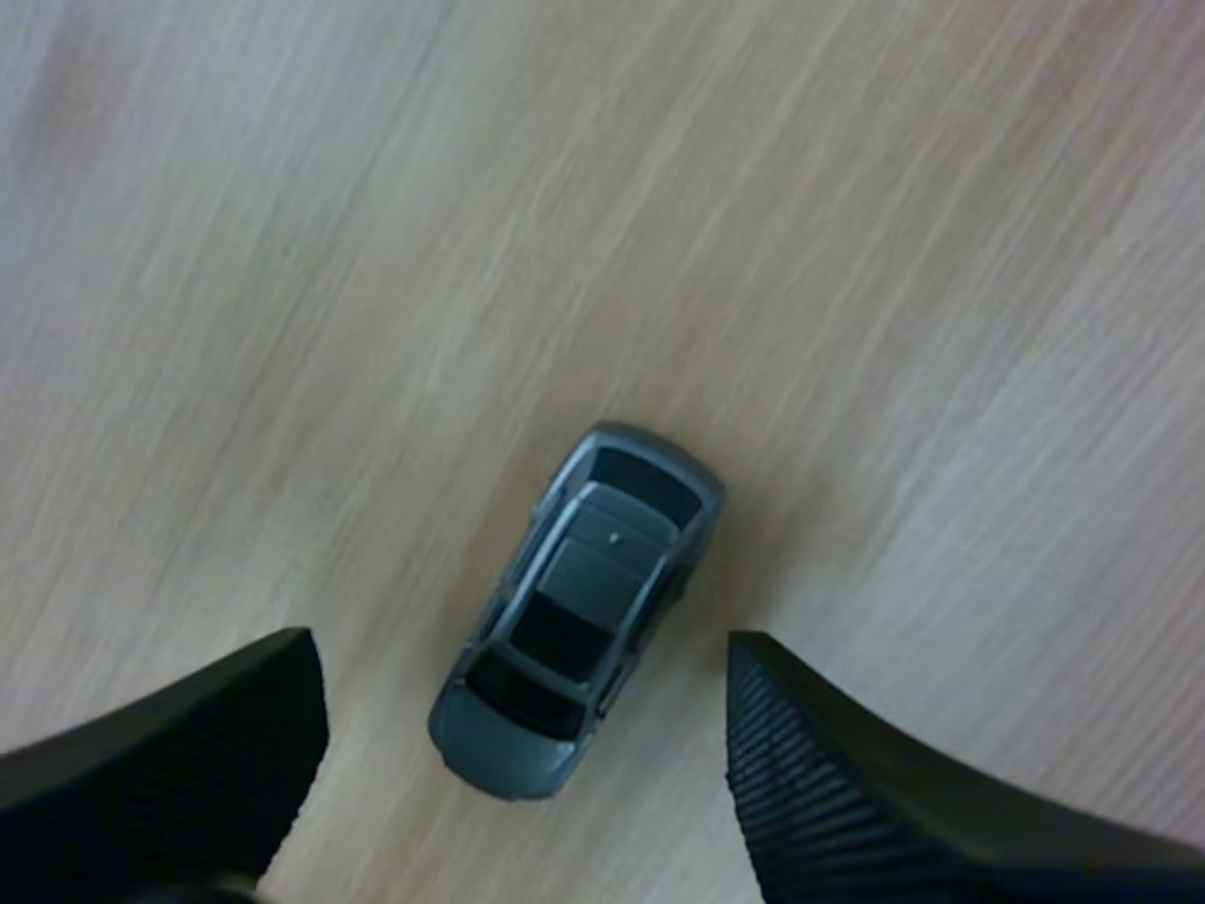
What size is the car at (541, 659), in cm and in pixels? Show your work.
Real size ≈ 6.7 cm
Opposite edges: (467, 780), (673, 444)
Size in pixels = sqrt((673 - 467)^2 + (780 - 444)^2) = 394 px
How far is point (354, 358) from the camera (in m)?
0.12
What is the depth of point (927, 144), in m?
0.11
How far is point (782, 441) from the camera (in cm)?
12.3
